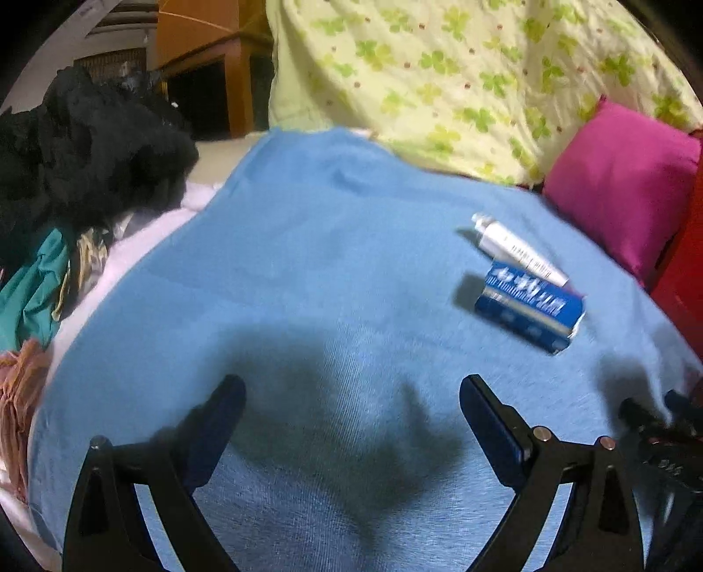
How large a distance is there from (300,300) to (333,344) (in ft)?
0.177

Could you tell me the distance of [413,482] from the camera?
116 millimetres

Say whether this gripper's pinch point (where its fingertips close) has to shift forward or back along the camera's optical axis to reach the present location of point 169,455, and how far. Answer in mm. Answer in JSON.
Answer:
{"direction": "back", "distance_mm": 77}

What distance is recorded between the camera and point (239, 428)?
0.138 metres

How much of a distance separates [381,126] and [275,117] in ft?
1.403

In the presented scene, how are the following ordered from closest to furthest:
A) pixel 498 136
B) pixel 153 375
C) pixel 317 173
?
pixel 153 375 → pixel 317 173 → pixel 498 136

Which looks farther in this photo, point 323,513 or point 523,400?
point 523,400

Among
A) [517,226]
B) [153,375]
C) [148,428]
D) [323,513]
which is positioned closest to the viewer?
[323,513]

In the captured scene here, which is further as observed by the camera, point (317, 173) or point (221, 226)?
point (317, 173)

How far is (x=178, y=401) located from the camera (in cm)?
14.7

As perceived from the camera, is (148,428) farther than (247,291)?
No

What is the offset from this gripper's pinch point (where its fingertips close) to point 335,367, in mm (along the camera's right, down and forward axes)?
(-9, 9, 45)

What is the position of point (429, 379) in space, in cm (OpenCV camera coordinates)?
(5.2, 5.1, 16.7)

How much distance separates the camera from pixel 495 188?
0.481m

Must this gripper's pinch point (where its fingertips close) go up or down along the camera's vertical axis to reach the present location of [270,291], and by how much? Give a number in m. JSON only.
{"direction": "up", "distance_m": 0.043}

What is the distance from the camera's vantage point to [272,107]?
2.474 feet

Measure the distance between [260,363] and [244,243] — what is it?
0.564 feet

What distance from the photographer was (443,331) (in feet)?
0.639

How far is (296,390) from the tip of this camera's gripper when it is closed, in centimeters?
5.1

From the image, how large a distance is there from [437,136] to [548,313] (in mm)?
658

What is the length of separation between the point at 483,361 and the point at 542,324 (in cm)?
5.2

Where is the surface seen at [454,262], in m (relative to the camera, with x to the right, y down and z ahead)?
(0.107, -0.040, 0.261)

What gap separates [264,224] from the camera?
12.92 inches

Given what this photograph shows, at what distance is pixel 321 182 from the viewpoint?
0.436 metres

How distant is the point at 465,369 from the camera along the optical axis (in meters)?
0.169

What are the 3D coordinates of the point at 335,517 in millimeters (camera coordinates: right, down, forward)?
(-7, 108, 102)

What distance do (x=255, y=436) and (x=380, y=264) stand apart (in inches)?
7.45
